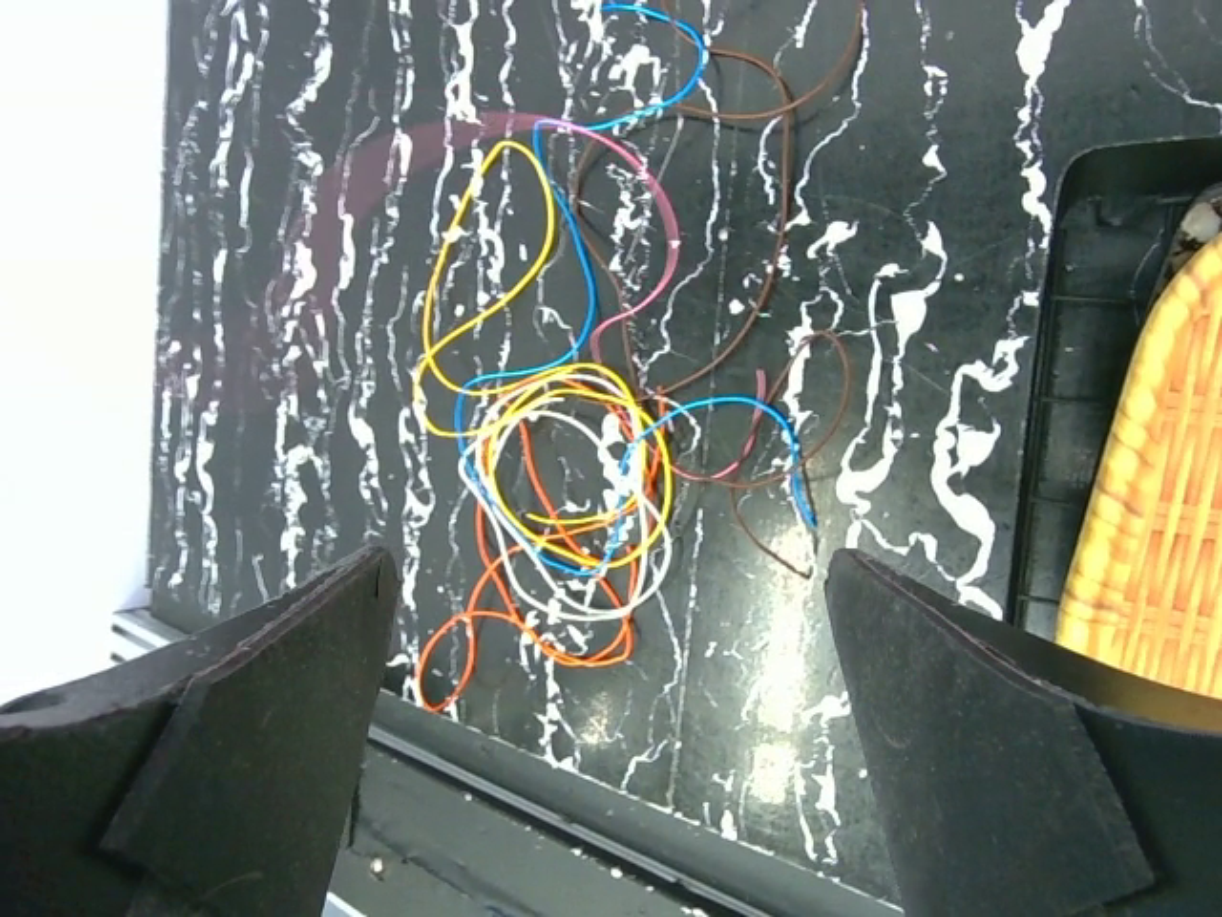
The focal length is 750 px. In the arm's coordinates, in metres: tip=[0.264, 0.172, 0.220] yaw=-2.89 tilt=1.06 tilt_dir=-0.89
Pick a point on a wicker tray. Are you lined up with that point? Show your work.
Wicker tray: at (1148, 480)
Where the gripper would land if lowered straight down: (900, 528)
Gap right in the image ~ 0.087 m
Gap up in the image ~ 0.017 m
Image right, in the arm's axes = (cos(yaw), sin(yaw)) = (cos(-2.89), sin(-2.89)) = (-0.969, -0.249)
Image up, in the arm's axes = (-sin(yaw), cos(yaw)) = (0.249, -0.969)
Move = gap right * image right + gap up * image up = 0.087 * (-0.969, -0.249) + 0.017 * (0.249, -0.969) = (-0.080, -0.038) m
New position = tip + move = (0.264, 0.172) + (-0.080, -0.038) = (0.184, 0.134) m
Distance to move = sqrt((-0.080)**2 + (-0.038)**2) = 0.089 m
Lined up (within 0.02 m)? 0.089 >= 0.02, so no
